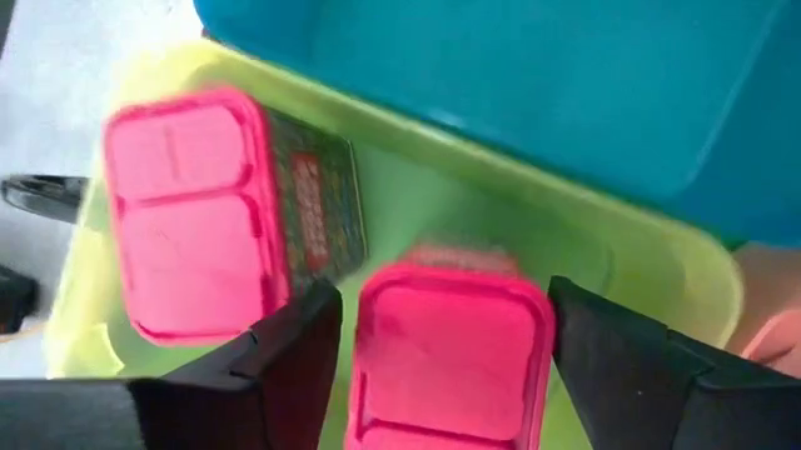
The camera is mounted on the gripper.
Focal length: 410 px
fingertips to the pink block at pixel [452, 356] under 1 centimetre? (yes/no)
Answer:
No
